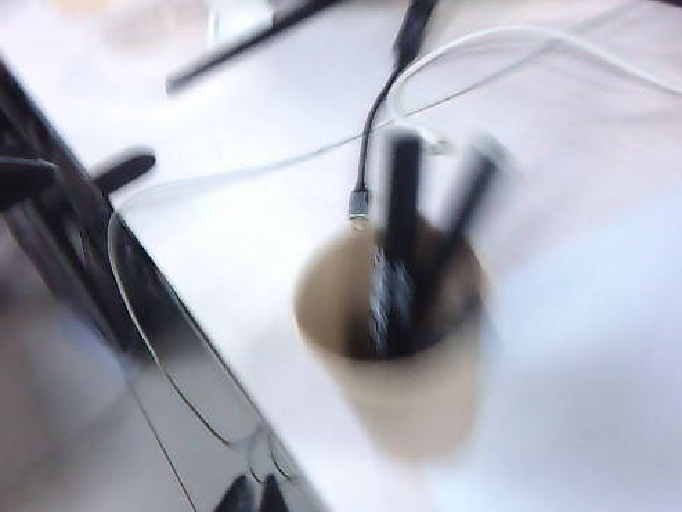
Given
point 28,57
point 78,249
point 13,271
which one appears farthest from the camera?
point 13,271

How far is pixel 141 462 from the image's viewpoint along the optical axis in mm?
1194

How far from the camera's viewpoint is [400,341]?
24.9cm

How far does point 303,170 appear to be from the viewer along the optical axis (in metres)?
0.44

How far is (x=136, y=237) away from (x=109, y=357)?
1058mm

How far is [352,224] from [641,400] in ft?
0.60

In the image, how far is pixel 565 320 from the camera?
12.46 inches

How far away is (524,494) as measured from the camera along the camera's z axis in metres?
0.27

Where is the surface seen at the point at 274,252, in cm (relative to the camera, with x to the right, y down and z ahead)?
(-4.2, -0.2, 39.3)

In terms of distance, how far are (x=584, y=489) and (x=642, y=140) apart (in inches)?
8.81

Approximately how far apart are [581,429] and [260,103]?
0.36 m

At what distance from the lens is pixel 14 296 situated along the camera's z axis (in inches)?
63.30

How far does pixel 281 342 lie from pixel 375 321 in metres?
0.11

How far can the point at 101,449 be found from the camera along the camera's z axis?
1.24 m

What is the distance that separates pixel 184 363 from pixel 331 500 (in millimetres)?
1113

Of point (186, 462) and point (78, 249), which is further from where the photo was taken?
point (78, 249)

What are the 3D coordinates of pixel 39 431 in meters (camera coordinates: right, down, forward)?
(-0.624, 0.362, 1.297)

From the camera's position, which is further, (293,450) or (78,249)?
(78,249)

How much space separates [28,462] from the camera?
1.25m

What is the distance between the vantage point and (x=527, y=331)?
31.7cm

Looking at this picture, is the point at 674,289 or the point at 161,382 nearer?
the point at 674,289

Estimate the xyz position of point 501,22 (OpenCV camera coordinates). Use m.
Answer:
(0.131, -0.191, 0.517)

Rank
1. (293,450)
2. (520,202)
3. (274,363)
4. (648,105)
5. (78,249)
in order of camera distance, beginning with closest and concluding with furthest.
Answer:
1. (293,450)
2. (274,363)
3. (520,202)
4. (648,105)
5. (78,249)
